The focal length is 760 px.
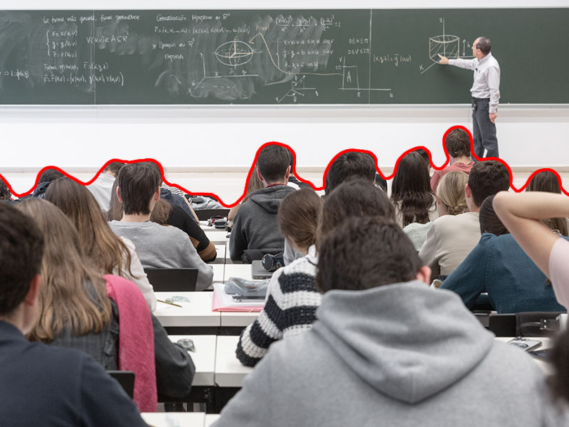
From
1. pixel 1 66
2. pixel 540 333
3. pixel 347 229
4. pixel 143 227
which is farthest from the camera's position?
pixel 1 66

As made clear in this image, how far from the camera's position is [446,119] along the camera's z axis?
915 cm

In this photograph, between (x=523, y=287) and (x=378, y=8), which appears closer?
(x=523, y=287)

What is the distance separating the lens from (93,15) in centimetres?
864

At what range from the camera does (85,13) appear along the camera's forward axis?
340 inches

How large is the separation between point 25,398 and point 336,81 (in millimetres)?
8025

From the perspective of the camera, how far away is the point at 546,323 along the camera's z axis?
2.51m

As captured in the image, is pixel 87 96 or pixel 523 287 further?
pixel 87 96

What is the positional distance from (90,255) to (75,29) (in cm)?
673

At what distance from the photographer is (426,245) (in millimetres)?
3537

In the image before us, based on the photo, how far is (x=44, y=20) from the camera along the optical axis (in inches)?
339

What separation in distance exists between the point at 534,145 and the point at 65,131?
559cm

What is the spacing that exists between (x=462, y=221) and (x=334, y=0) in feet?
19.7

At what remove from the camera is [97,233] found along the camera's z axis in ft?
8.56

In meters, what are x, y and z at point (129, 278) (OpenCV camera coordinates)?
(-0.54, 0.22, 2.62)

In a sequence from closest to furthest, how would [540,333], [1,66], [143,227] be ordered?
1. [540,333]
2. [143,227]
3. [1,66]

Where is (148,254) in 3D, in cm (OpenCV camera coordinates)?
(-59, 18, 329)

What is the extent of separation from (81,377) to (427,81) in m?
8.16

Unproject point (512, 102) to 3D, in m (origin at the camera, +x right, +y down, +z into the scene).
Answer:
(2.65, -1.30, 9.11)

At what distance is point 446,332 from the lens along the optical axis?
1097 mm

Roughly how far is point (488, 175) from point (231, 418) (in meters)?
2.44

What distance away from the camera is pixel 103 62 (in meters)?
8.73
